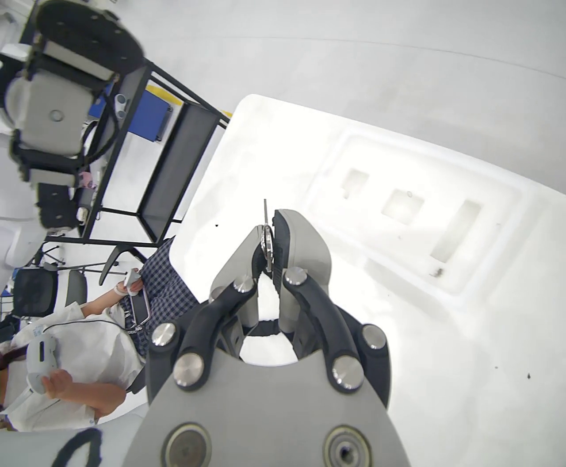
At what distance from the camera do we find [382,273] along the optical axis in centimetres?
38.1

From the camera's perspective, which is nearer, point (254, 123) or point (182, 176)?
point (254, 123)

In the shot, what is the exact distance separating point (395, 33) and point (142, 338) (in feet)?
6.01

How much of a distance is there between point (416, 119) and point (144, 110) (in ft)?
7.81

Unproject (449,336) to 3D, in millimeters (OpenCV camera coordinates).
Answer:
(263, 174, 315)

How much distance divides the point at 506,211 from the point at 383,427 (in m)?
0.37

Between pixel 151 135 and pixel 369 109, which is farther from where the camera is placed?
pixel 151 135

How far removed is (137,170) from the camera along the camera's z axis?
2.44m

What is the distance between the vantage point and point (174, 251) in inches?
29.09

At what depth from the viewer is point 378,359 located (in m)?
0.07

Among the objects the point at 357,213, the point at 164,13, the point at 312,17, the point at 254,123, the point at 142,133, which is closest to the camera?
the point at 357,213

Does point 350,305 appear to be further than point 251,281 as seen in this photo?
Yes

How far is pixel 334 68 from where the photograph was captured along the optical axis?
1.19 meters

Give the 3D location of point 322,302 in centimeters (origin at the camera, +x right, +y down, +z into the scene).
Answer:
(1.5, 2.8, 7.7)

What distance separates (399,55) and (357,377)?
4.611 feet

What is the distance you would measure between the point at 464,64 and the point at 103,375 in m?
1.90

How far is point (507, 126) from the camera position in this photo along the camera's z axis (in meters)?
0.74

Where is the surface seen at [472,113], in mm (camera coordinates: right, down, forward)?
(782, -453, 810)

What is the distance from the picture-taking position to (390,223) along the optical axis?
35.9 centimetres

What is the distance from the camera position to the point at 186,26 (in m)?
2.26

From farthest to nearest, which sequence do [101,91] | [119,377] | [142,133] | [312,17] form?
[142,133], [312,17], [119,377], [101,91]

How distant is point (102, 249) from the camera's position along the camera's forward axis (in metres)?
2.57

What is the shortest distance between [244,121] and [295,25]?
131.2 cm
